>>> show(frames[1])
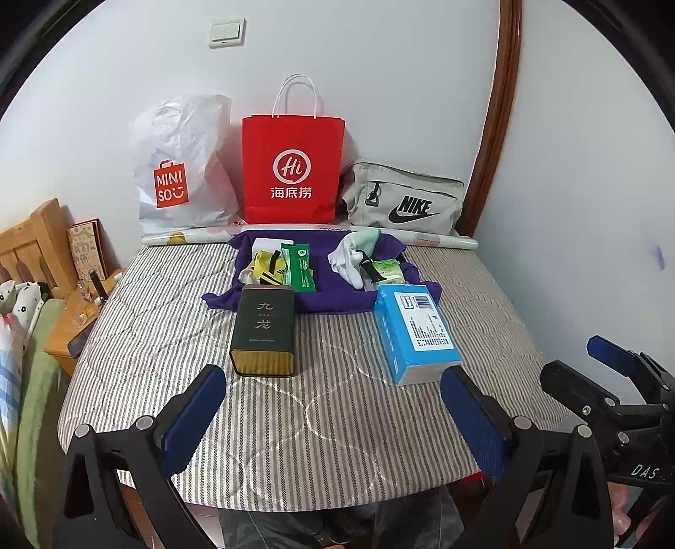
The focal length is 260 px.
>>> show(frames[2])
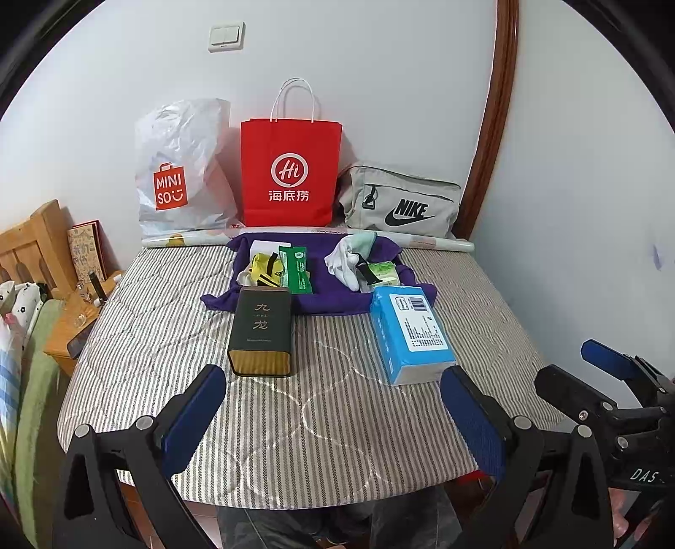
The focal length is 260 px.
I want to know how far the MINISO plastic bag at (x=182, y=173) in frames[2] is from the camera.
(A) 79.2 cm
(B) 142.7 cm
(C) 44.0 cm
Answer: (C) 44.0 cm
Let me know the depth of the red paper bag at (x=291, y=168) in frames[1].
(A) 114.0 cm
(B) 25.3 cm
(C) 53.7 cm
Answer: (C) 53.7 cm
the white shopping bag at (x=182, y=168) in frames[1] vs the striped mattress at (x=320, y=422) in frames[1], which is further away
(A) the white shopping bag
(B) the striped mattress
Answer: (A) the white shopping bag
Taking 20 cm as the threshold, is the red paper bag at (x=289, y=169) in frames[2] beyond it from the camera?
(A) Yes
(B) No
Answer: (A) Yes
